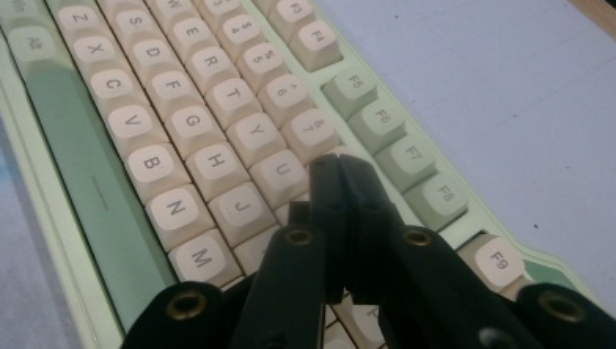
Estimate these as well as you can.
hey which is further back, the spot at pixel (417, 198) or the spot at pixel (167, 329)
Return JSON.
Answer:
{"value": "spot at pixel (417, 198)"}
Pick the nearer of the spot at pixel (129, 307) and the spot at pixel (239, 184). Return JSON.
Answer:
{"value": "spot at pixel (129, 307)"}
What is the depth value of the spot at pixel (506, 168) in cm? Return JSON.
Answer:
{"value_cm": 18.6}
For this photo, is the spot at pixel (223, 263) or the spot at pixel (98, 82) closer to the camera? Return JSON.
Answer:
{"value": "spot at pixel (223, 263)"}
What distance is there between the spot at pixel (129, 307) and the spot at pixel (239, 184) in cm? Return JSON.
Answer:
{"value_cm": 4.9}
Let me check the distance from the spot at pixel (417, 198) to the spot at pixel (223, 263). Use cm. Return JSON.
Answer:
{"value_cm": 7.1}
dist the spot at pixel (98, 82) to the spot at pixel (506, 168) in cm? Return JSON.
Answer:
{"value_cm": 19.9}
